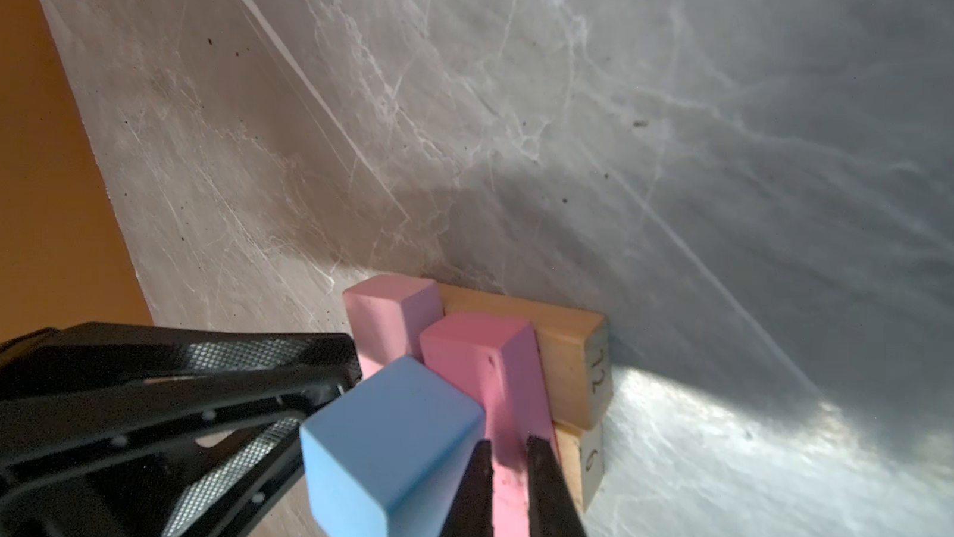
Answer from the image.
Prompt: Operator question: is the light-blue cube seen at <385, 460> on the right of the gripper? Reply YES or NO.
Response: NO

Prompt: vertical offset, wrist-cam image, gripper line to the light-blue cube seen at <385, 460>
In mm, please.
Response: up by 12 mm

